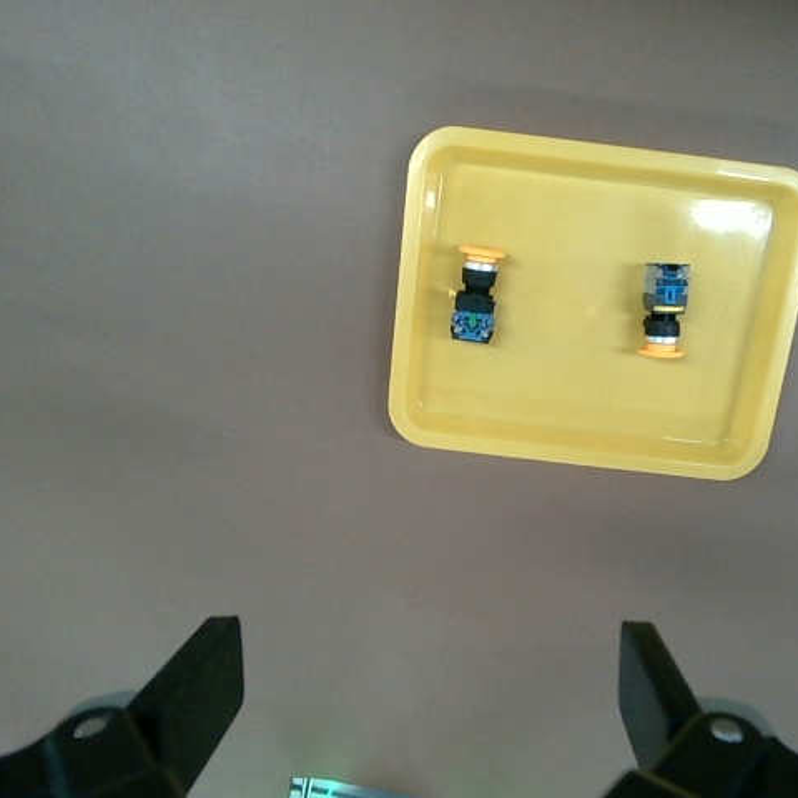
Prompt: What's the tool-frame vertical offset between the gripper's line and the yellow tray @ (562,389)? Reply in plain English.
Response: Shift 22 millimeters up to line up.

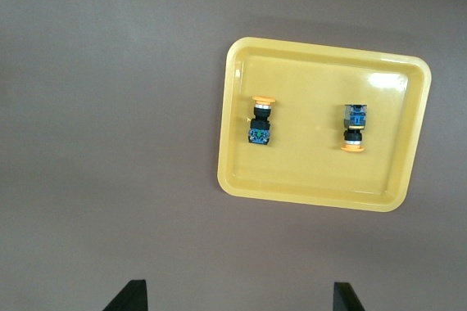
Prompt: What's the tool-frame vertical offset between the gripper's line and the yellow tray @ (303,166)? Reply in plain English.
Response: Shift 25 millimeters up to line up.

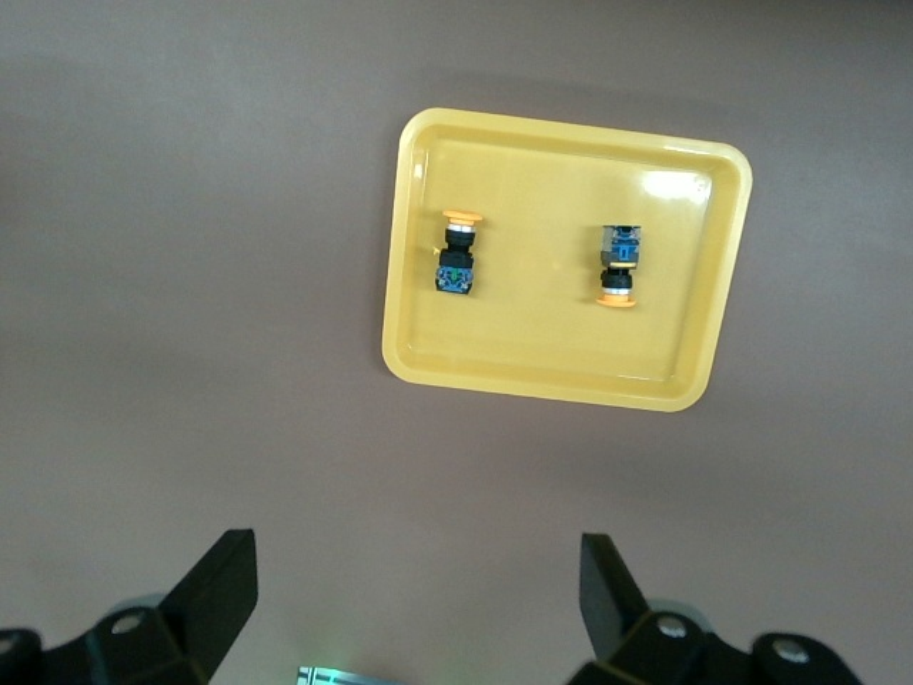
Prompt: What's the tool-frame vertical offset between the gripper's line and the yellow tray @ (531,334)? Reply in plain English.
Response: Shift 22 millimeters up to line up.

